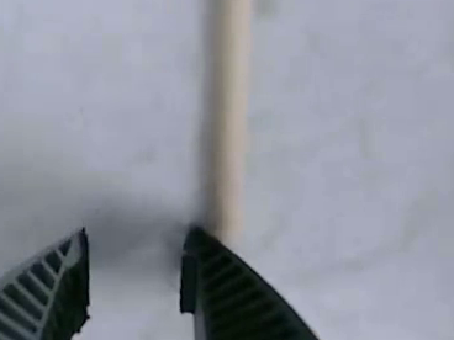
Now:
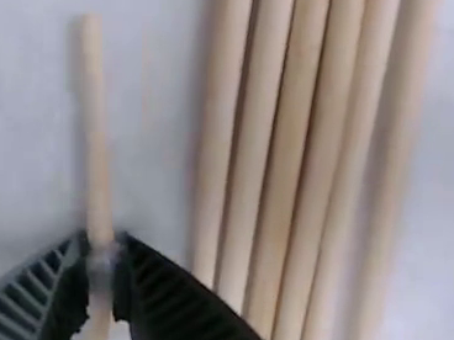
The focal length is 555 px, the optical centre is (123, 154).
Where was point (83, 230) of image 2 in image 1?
moved
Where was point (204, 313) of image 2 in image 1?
on the gripper
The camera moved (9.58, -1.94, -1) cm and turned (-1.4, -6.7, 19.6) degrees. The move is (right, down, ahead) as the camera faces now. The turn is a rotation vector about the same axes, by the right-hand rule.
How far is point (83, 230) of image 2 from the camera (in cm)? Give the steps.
In image 1: it moved, so can't triangulate
Estimated depth: about 13.5 cm
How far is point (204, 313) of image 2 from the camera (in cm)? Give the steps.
In image 1: it moves with the camera, so can't triangulate
Estimated depth: about 10.4 cm
